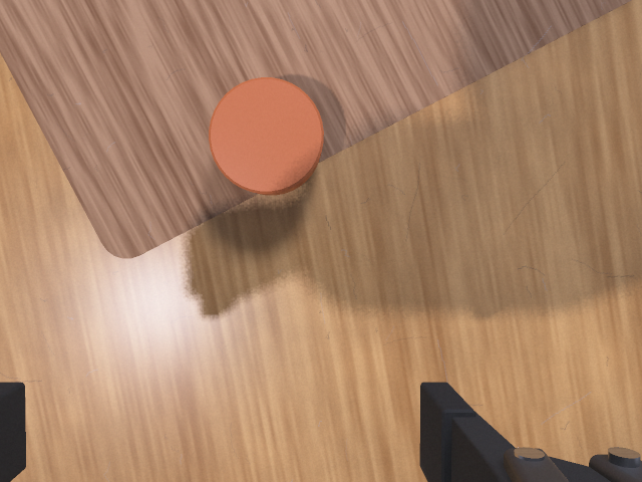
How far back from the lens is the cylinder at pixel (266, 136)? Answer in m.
0.207 m.
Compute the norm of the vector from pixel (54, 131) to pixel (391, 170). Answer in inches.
Best guess: 5.6 in.
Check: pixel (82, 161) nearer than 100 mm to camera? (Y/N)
N
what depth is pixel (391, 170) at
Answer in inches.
9.4 in.
